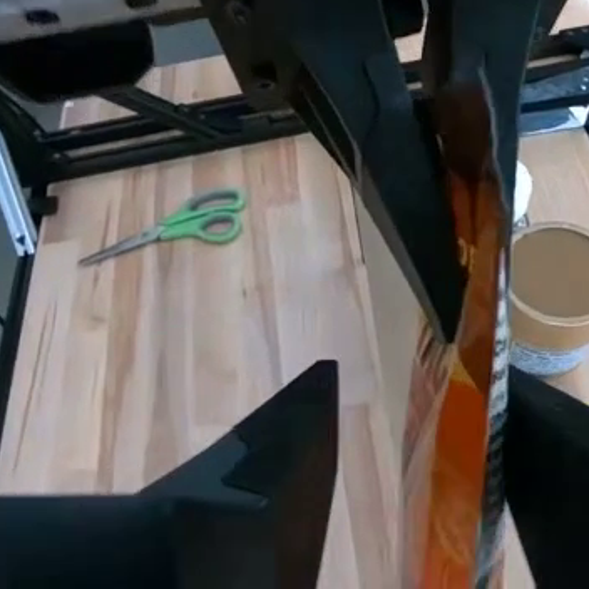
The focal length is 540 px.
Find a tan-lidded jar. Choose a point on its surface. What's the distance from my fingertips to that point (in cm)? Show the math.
Where the fingertips would meet: at (417, 383), depth: about 10.9 cm
Tan-lidded jar: at (568, 280), depth: about 25.6 cm
Ahead = object depth - fingertip depth = 25.6 - 10.9 = 14.7 cm
Right of the fingertips: about 8.6 cm
Down from the fingertips: about -2.4 cm
Straight-line distance = sqrt(ahead^2 + right^2 + down^2) = sqrt(14.7^2 + 8.6^2 + (-2.4)^2) = 17.2 cm
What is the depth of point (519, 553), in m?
0.30
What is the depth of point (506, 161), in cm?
9.7
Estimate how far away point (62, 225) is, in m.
0.64
